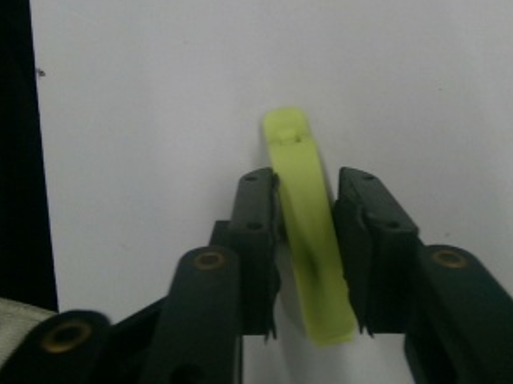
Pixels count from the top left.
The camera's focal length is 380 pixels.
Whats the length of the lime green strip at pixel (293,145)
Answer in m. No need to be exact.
0.07 m

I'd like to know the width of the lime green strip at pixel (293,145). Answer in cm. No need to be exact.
1 cm

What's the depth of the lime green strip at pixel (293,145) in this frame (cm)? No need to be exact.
10 cm

